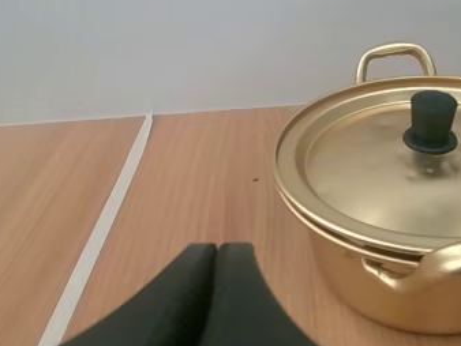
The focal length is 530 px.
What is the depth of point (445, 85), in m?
0.342
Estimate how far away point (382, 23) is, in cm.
45.5
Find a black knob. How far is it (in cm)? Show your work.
Location: (431, 120)
Opposite edges: (429, 153), (432, 90)
Apparent size = sqrt((432 - 429)**2 + (153 - 90)**2) = 63 px
True size ~ 3.2 cm
Distance = focal length * true size / apparent size = 530 * 3.2 / 63 = 26.9 cm
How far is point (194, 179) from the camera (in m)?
0.411
